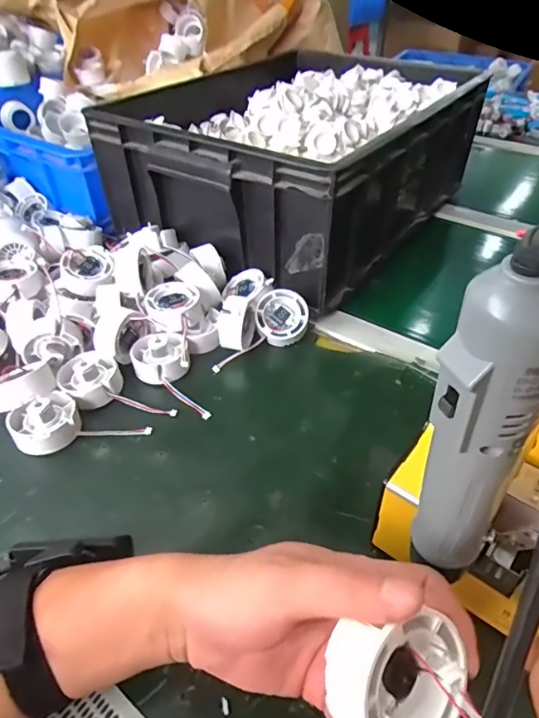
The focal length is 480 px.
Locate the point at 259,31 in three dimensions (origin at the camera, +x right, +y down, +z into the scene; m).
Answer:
(-0.016, -0.537, 0.795)

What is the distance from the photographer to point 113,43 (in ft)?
3.117

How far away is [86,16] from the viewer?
858 mm

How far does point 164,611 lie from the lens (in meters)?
0.233

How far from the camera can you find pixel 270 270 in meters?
0.538

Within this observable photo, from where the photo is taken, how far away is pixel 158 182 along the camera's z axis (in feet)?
1.850

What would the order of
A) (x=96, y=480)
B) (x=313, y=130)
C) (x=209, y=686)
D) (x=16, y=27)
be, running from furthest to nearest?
(x=16, y=27), (x=313, y=130), (x=96, y=480), (x=209, y=686)

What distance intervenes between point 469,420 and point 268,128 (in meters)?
0.584

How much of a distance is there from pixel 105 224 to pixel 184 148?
0.214 meters

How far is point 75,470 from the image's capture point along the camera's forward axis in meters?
0.400

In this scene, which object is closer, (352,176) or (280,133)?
(352,176)

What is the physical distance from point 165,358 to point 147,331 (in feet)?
0.172

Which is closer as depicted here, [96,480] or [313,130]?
[96,480]

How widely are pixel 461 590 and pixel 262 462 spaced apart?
16.9 cm

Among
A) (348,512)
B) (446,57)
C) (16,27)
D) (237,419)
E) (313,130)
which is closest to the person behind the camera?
(348,512)

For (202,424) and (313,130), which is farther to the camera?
(313,130)

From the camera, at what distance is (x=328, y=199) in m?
0.447

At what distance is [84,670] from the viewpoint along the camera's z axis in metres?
0.239

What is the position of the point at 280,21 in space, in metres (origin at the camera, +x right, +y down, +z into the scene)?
(0.019, -0.565, 0.812)

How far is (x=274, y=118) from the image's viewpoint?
0.628 m

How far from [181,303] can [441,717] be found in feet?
1.273

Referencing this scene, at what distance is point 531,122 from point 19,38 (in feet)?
3.617

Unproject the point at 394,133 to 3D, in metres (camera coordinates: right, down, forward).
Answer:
(0.125, -0.225, 0.484)
